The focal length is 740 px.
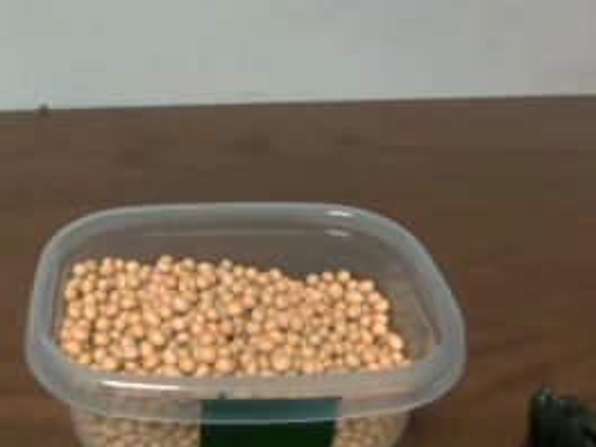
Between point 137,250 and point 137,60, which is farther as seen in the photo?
point 137,60

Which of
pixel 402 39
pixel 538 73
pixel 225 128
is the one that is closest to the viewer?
pixel 225 128

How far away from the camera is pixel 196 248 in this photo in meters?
0.335

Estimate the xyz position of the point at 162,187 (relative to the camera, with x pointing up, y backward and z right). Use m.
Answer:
(0.025, -0.497, -0.094)

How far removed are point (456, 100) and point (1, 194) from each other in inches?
15.34

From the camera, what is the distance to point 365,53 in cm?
62.9

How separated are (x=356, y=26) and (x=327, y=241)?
0.322 metres

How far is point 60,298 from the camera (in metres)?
0.282

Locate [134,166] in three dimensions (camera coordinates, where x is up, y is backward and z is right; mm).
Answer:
(41, -520, -118)

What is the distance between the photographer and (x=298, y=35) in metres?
0.607

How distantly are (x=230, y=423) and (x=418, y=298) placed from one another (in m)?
0.100

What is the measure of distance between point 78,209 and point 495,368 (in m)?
0.260

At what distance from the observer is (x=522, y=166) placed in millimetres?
565

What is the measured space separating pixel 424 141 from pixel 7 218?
0.316 metres

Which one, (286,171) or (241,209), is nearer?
(241,209)

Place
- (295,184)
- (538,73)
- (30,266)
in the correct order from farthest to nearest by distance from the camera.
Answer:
1. (538,73)
2. (295,184)
3. (30,266)

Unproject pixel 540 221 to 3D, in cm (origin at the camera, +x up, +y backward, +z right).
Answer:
(0.1, -50.1, 14.6)

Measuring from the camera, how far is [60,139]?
0.547 meters

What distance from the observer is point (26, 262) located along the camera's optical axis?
41.0 cm

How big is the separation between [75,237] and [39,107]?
12.71 inches

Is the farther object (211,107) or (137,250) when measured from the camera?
(211,107)

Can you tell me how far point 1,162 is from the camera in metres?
0.507

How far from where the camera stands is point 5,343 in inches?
13.76
